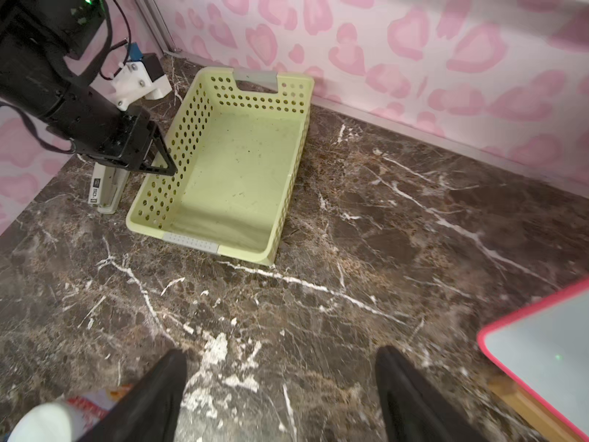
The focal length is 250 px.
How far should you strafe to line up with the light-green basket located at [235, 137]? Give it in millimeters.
86 millimeters to the left, more or less.
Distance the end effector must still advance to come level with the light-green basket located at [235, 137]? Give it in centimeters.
43.5 centimeters forward.
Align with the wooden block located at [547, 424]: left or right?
Right, no doubt.
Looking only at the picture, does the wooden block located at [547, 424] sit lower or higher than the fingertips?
The wooden block located at [547, 424] is lower in the picture.
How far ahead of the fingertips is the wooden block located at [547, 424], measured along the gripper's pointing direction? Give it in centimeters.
Roughly 6.6 centimeters.
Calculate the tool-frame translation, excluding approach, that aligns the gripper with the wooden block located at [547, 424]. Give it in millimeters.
The gripper should go 249 millimeters to the right and 171 millimeters down.
